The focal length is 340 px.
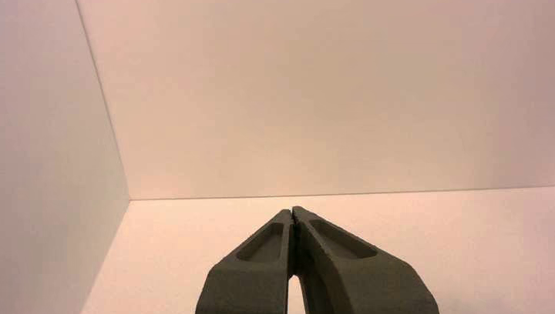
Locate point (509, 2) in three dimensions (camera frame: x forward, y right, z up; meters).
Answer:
(0.567, 0.387, 0.258)

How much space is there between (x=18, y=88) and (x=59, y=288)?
282 mm

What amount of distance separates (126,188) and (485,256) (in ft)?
2.369

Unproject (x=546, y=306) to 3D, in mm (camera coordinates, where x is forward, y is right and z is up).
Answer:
(541, 436, -244)

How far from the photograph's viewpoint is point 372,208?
721 mm

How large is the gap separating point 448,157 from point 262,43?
0.470 meters

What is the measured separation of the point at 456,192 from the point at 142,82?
2.334 feet

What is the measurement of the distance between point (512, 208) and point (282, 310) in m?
0.841

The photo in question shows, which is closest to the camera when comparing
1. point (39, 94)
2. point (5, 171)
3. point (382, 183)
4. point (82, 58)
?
point (5, 171)

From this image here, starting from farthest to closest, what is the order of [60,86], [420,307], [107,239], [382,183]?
[382,183]
[107,239]
[60,86]
[420,307]

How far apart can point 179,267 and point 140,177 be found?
22.4 centimetres

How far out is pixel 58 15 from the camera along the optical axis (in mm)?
480

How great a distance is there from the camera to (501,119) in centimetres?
69.0

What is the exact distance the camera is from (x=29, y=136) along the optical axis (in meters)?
0.415

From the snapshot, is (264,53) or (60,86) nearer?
(60,86)

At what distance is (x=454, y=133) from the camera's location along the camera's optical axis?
2.296ft

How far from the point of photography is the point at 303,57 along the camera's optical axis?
23.21 inches

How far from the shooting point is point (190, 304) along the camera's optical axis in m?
0.528

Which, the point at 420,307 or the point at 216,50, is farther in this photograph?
the point at 216,50

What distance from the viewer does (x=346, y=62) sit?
60.0 cm

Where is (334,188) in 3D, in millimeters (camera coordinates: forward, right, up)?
(754, 127, -71)

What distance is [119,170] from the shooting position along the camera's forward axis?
2.180ft

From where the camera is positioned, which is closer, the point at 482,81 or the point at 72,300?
the point at 72,300
